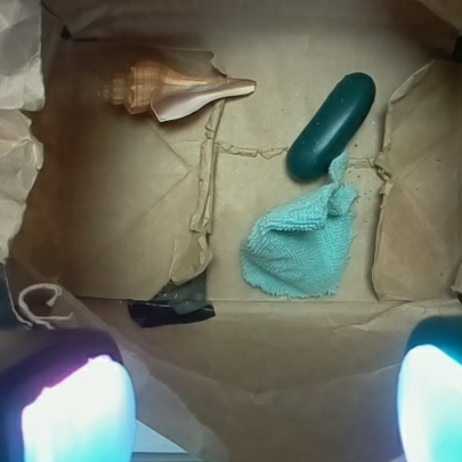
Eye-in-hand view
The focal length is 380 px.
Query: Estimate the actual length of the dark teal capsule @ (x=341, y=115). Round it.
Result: 3 in.
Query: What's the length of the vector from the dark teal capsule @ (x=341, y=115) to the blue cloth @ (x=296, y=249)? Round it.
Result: 3 in.
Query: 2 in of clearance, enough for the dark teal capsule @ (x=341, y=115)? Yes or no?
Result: Yes.
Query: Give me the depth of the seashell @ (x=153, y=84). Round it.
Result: 8 in.
